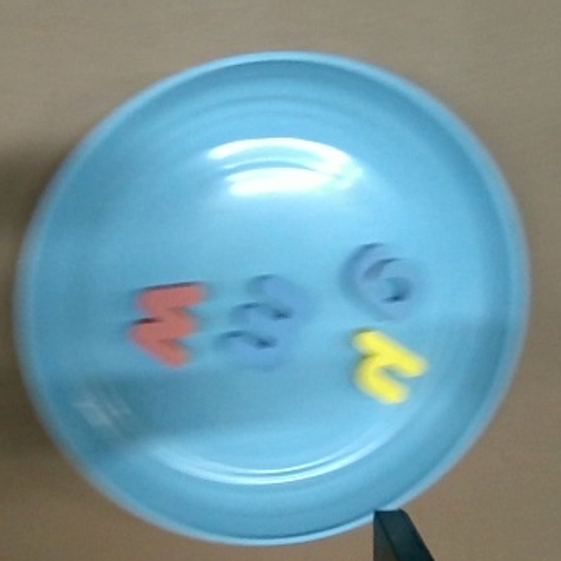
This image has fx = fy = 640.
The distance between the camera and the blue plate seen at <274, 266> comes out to 26.3 cm.
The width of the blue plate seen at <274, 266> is 19.8 cm.
